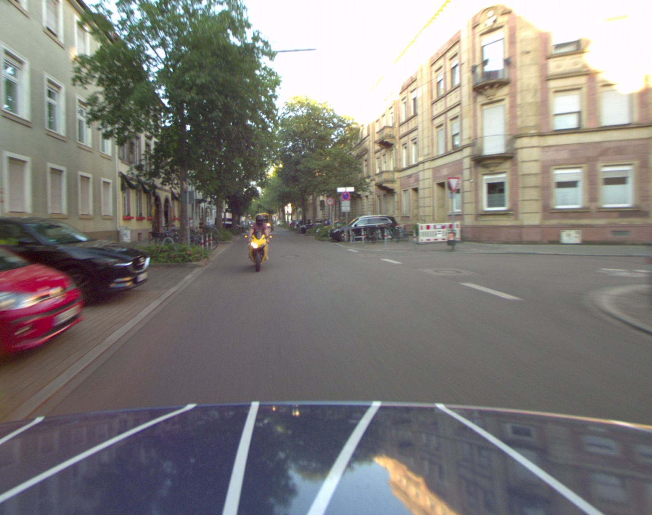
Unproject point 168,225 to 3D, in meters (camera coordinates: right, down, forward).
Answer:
(-14.79, -2.90, 31.05)

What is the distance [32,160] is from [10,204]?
199cm

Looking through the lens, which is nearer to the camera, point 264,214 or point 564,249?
point 564,249

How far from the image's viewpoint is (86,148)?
15.4 m

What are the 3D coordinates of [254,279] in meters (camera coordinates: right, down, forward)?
(-2.07, 0.58, 9.78)

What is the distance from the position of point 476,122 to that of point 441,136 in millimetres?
3851

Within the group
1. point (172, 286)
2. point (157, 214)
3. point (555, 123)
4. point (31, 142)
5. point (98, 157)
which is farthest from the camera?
point (157, 214)

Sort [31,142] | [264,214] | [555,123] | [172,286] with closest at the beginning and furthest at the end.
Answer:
1. [172,286]
2. [31,142]
3. [555,123]
4. [264,214]

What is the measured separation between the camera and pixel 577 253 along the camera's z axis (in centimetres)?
1738

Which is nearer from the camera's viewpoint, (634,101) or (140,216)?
(634,101)

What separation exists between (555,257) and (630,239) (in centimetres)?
465

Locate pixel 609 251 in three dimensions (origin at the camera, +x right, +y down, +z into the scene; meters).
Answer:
(11.25, -0.42, 17.45)

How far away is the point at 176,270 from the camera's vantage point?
36.5 ft

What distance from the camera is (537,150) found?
18.4 m

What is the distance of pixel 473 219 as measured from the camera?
20437mm

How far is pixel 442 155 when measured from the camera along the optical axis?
2303 cm

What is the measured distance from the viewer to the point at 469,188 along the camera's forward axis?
20.4 m

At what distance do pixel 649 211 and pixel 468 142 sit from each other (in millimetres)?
7554

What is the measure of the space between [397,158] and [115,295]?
26814 millimetres

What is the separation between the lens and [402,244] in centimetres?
2147

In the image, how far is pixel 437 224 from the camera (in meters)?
24.5

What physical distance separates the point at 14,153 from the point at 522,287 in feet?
51.6
